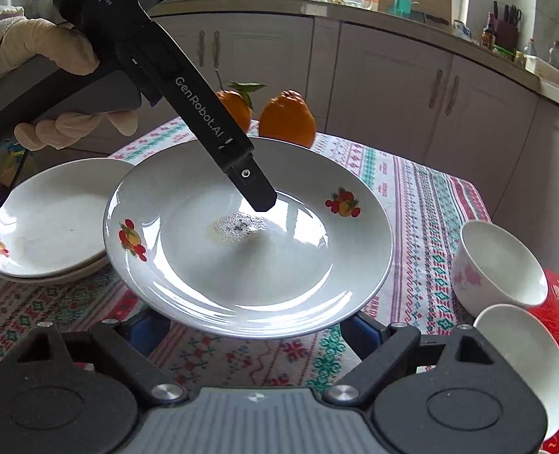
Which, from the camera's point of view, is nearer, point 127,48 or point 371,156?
point 127,48

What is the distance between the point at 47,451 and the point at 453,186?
53.5 centimetres

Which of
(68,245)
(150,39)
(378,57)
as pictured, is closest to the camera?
(150,39)

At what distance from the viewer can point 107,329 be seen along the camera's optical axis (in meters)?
0.079

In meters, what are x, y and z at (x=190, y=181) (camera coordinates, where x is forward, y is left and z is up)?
(0.195, 0.060, 0.031)

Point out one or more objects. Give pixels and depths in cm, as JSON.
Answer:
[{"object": "soiled plate", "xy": [250, 250], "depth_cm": 17.4}, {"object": "stacked plates", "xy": [49, 222], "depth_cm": 23.9}]

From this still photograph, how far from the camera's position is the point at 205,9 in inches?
32.68

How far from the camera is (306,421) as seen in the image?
0.154 feet

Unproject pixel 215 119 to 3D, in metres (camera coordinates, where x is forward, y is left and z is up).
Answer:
(0.132, 0.029, 0.051)

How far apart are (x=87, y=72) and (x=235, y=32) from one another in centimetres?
97.2

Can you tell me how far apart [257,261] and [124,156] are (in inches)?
12.45

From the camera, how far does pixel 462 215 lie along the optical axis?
361 millimetres

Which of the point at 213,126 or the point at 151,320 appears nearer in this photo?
the point at 151,320

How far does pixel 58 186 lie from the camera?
10.44 inches

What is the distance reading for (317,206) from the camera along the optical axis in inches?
8.22

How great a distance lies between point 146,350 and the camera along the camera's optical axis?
3.98 inches

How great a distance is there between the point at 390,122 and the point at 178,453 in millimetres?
1075

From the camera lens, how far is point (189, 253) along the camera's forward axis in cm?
16.6
